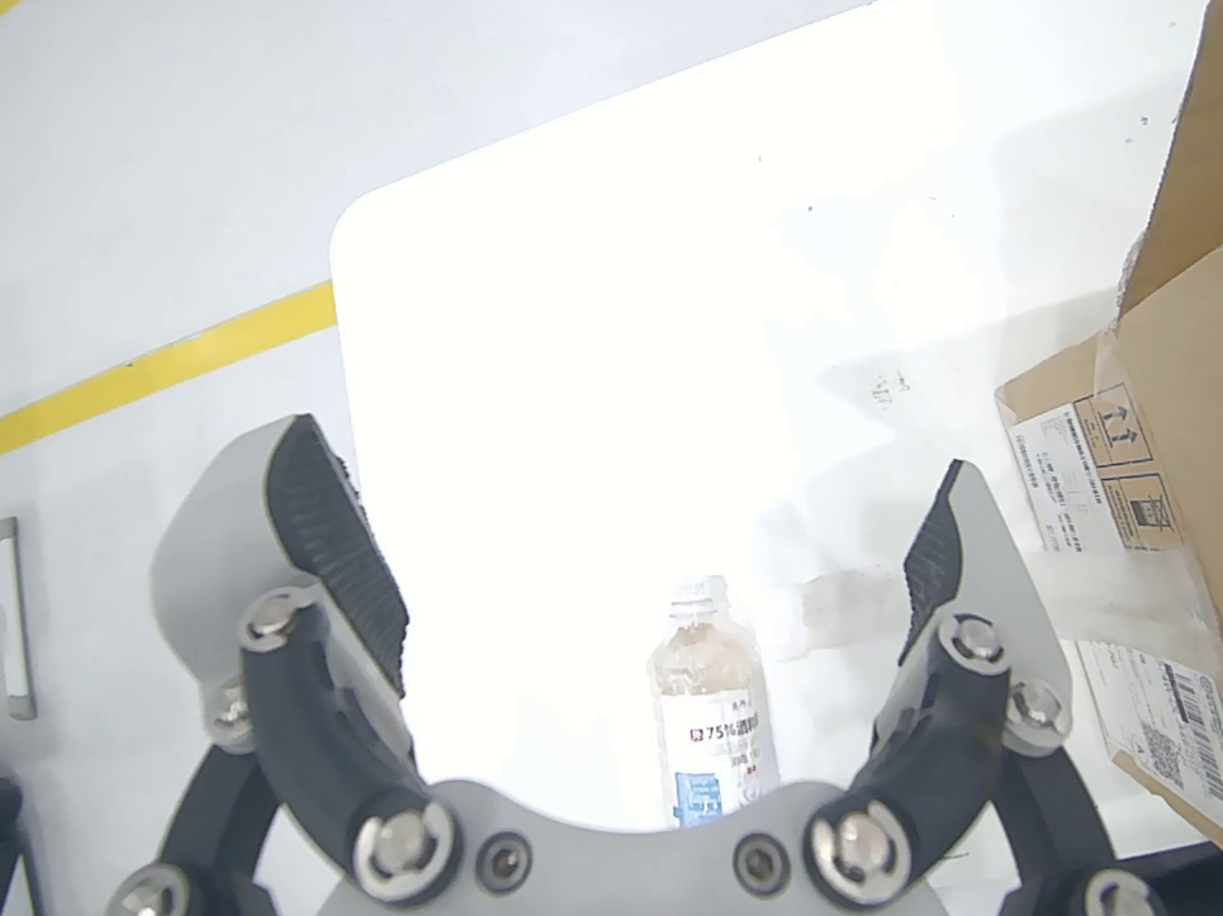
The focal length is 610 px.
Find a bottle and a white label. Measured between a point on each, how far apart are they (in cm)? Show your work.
Bottle: at (707, 683), depth ≈ 35.7 cm
White label: at (714, 739), depth ≈ 34.2 cm
Offset in the image plane ≈ 2.6 cm
Depth offset = 35.7 - 34.2 = 1.5 cm
Straight-line distance = sqrt(offset in the image plane^2 + depth offset^2) = sqrt(2.6^2 + 1.5^2) = 3.0 cm
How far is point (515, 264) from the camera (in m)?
0.476
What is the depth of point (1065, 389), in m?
0.288
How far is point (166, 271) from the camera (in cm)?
134.6
